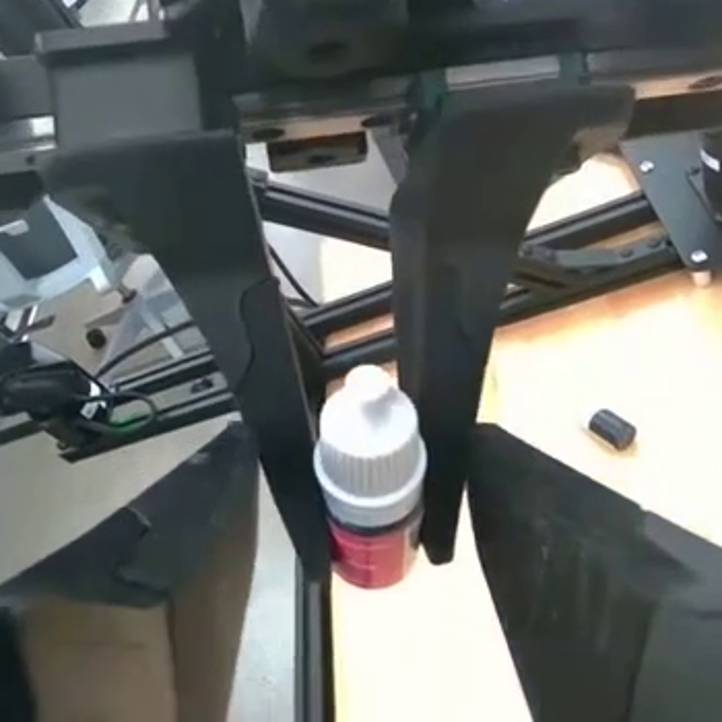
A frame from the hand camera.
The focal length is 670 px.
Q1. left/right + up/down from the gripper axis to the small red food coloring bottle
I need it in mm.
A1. Right: 1 millimetre; down: 9 millimetres.

